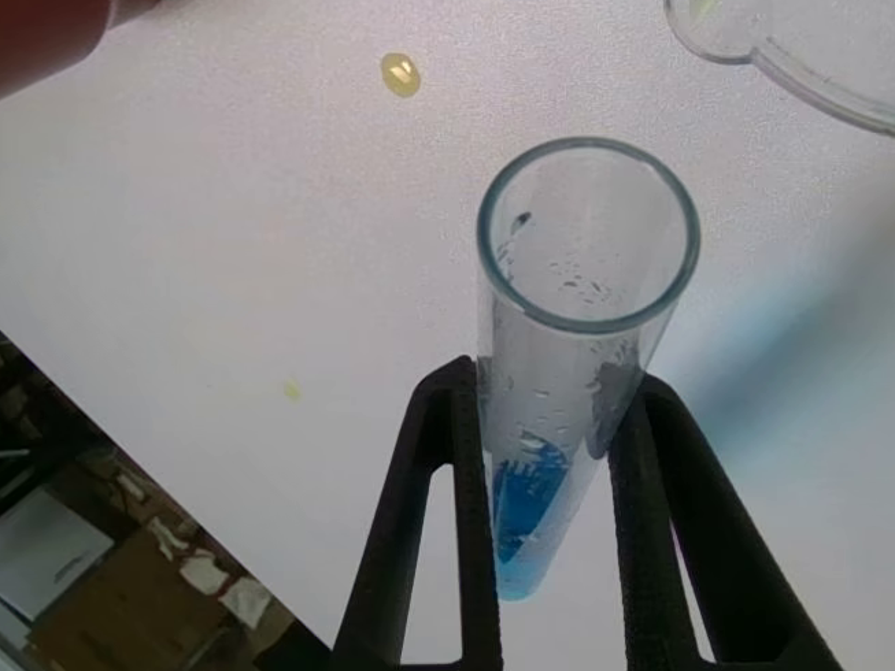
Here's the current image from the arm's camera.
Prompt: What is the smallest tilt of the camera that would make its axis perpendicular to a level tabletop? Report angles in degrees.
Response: 49

